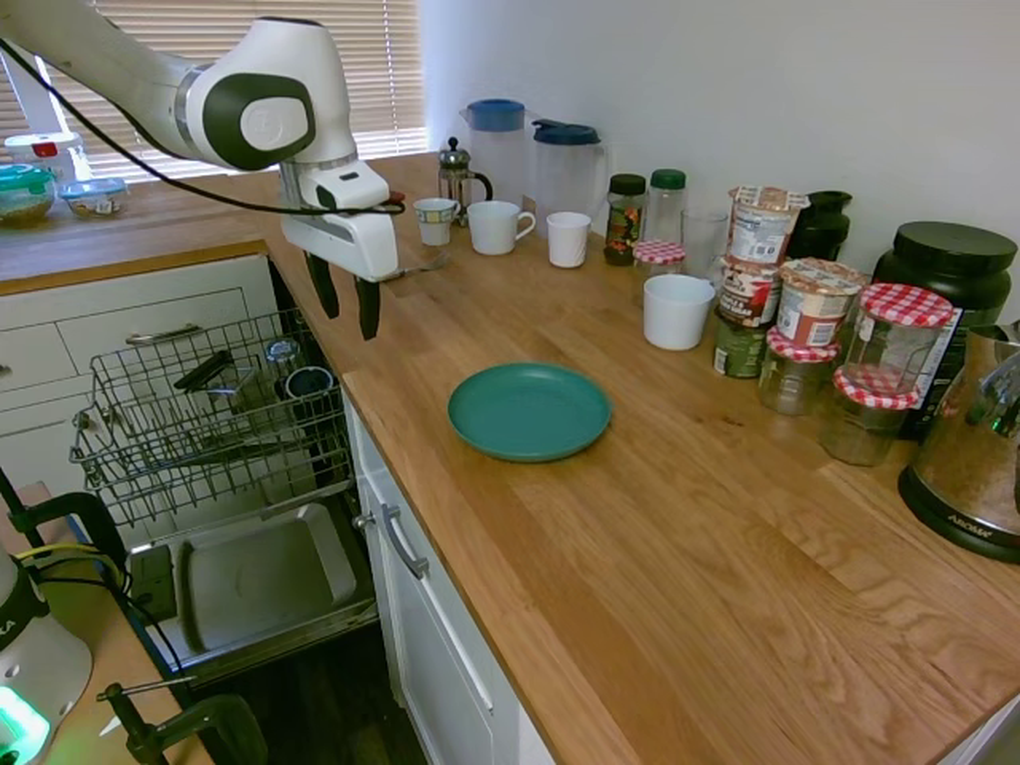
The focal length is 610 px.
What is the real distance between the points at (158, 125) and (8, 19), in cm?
15.0
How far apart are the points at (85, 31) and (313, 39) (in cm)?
19.1
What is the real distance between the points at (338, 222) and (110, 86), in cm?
23.1
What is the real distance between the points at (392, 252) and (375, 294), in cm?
7.4
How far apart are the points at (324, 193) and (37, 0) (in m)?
0.258
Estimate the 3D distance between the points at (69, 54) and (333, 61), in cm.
22.5
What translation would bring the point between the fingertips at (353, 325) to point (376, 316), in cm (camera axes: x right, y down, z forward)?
4.1, -0.8, -4.3
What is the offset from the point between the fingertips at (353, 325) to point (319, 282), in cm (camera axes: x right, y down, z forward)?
-4.1, -5.5, -1.0
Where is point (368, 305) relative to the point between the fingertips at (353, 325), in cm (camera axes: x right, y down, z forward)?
3.5, -1.9, -6.3
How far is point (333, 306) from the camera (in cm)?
81.8
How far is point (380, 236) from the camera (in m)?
0.664
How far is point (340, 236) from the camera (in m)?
0.693
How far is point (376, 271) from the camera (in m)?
0.674
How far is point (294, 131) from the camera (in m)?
0.588
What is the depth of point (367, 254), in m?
0.659
